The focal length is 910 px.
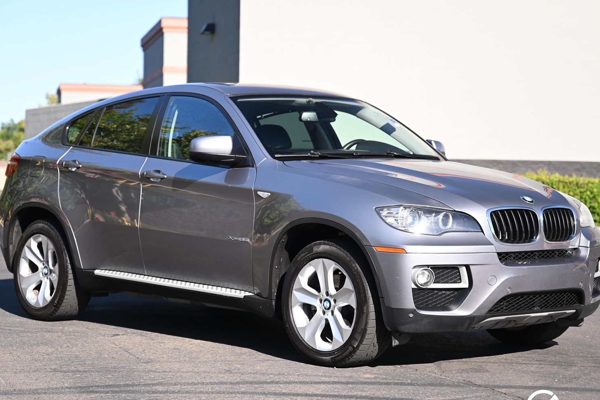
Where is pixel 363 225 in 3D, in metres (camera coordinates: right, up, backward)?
(0.37, -0.15, -5.23)

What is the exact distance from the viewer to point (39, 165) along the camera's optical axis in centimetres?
759

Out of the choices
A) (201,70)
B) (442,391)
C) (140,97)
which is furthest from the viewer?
(201,70)

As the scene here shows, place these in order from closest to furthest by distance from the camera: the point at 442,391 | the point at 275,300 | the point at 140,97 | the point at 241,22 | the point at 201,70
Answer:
the point at 442,391
the point at 275,300
the point at 140,97
the point at 241,22
the point at 201,70

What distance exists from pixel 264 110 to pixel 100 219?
155 centimetres

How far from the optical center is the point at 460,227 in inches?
202

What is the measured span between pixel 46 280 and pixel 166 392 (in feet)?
9.26

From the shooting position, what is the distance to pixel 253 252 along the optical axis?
229 inches

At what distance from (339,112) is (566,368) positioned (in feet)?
8.25

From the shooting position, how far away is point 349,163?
584cm

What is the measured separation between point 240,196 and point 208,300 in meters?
0.77

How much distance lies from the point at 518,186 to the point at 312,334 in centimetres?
160

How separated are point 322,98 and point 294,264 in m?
1.79

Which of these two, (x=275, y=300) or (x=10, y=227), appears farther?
(x=10, y=227)

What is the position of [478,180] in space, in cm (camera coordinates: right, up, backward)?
(111, 12, -565)

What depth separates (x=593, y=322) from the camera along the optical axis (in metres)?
7.52

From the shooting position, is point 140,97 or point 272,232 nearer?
point 272,232

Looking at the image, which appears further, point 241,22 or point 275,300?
point 241,22

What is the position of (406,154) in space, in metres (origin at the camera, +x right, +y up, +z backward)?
(0.77, 0.33, -6.57)

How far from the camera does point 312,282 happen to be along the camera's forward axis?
18.4 ft

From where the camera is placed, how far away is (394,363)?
5664mm

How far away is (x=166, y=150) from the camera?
662 cm

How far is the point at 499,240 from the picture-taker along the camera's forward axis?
5.20m
